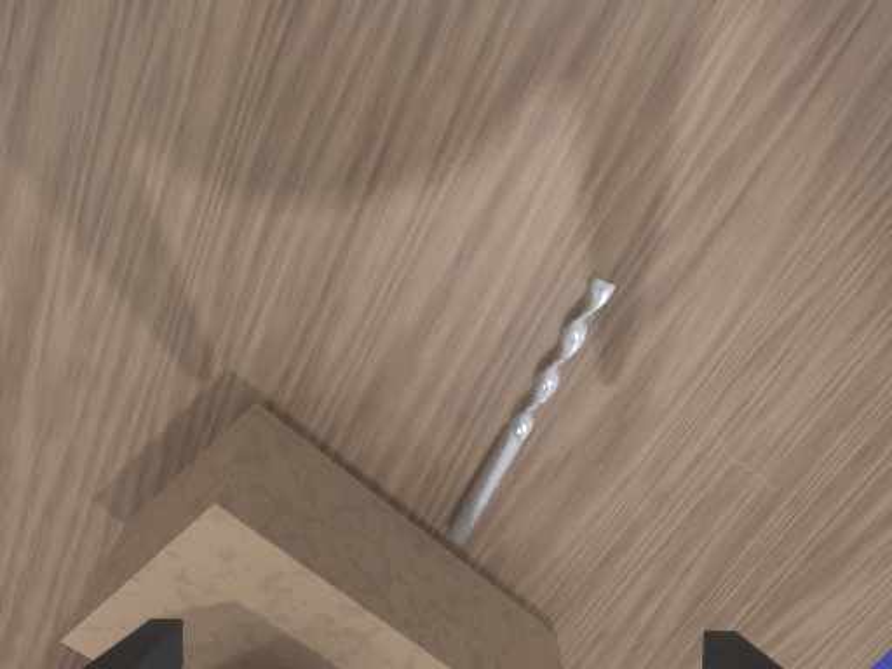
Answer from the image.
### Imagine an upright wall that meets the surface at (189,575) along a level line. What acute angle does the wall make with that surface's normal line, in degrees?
0

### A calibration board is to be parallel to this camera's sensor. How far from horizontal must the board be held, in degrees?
27

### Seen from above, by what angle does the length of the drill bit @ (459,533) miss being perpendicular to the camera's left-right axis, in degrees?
25

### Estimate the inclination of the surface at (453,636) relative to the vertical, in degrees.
0

